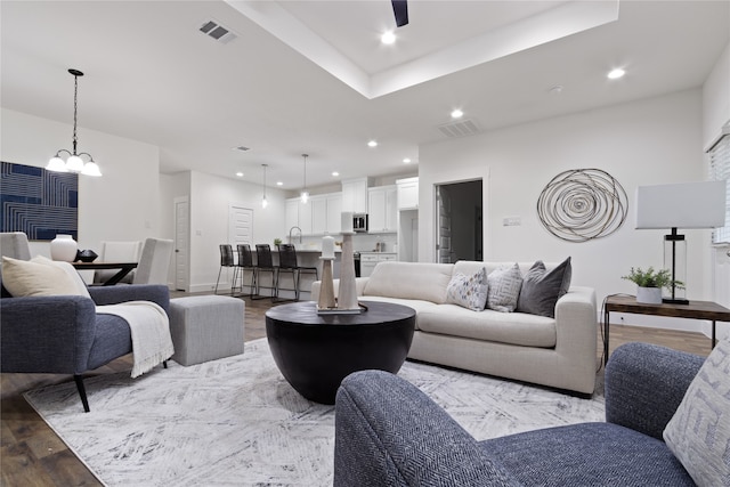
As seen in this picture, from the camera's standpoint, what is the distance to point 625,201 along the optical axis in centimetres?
396

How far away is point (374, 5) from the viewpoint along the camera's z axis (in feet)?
9.29

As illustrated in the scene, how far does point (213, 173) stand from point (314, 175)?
89.8 inches

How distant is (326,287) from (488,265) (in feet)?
5.30

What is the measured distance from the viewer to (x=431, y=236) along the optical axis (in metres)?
5.43

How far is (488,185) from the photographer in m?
4.95

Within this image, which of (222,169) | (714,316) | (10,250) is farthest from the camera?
(222,169)

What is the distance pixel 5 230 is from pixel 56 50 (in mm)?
2470

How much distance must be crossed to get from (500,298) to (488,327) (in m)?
0.35

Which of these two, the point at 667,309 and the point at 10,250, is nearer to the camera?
the point at 667,309

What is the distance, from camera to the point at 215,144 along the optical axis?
5.66 m

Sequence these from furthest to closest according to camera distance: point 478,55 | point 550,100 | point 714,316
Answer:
1. point 550,100
2. point 478,55
3. point 714,316

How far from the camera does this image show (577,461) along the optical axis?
70 cm

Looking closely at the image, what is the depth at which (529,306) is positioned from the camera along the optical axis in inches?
94.2

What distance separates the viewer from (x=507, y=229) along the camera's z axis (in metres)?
4.78

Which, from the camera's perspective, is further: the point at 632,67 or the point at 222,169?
the point at 222,169

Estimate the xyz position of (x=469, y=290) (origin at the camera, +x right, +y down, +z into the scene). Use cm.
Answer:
(82, 37, 265)

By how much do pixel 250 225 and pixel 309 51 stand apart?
19.9 ft

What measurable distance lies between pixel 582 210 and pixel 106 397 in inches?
195

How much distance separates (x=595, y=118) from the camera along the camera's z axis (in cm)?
418

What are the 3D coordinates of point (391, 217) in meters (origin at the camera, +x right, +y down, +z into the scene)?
(0.58, -0.57, 7.29)

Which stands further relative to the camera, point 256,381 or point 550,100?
point 550,100

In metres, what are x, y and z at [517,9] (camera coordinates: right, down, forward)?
(1.31, -2.01, 2.89)
